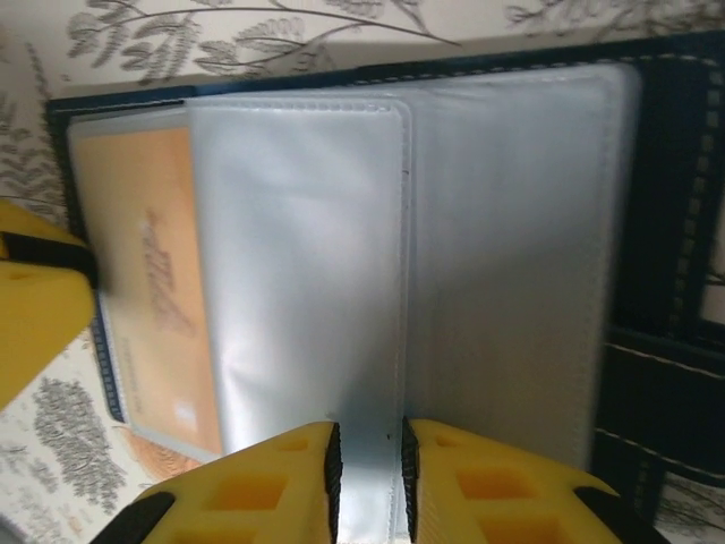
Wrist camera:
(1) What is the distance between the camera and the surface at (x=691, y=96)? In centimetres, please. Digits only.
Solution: 6.3
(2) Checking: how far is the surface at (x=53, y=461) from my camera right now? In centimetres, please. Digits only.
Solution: 19.8
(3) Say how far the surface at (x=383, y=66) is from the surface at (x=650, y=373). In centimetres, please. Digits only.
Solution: 7.2
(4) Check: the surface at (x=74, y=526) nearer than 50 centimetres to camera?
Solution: yep
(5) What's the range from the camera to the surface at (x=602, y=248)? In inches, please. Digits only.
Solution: 2.6
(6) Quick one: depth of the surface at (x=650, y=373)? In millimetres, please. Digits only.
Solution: 72
